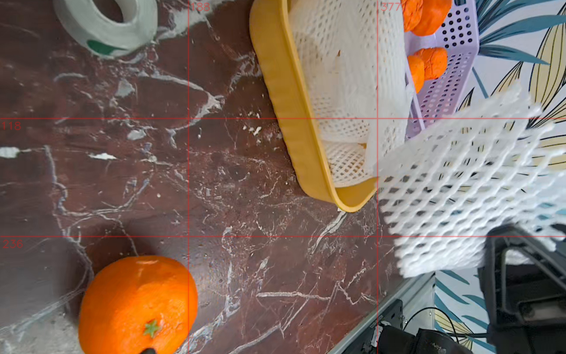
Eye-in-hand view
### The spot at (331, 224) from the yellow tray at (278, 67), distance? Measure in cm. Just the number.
22.2

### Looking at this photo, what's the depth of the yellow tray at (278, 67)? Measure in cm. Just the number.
28.3

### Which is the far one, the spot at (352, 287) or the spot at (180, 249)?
spot at (352, 287)

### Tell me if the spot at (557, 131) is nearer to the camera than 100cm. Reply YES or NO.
YES.

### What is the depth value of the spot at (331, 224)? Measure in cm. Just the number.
41.8

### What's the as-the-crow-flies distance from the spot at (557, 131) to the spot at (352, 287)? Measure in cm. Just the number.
48.8

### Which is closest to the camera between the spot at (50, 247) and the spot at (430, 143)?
spot at (430, 143)

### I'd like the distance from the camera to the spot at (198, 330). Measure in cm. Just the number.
27.9

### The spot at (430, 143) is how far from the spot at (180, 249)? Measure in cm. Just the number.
21.7

